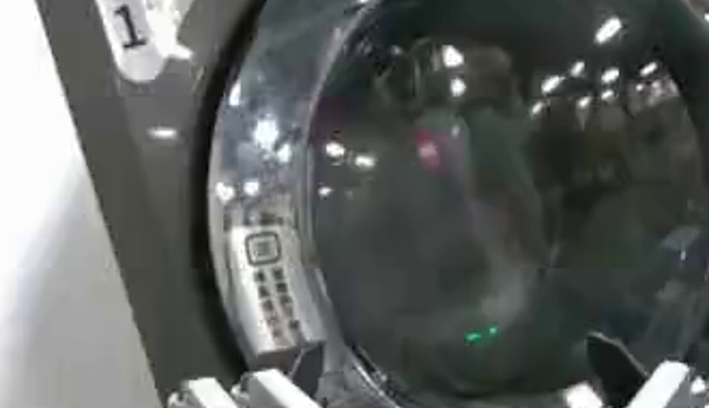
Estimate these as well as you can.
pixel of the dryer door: x=516, y=153
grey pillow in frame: false
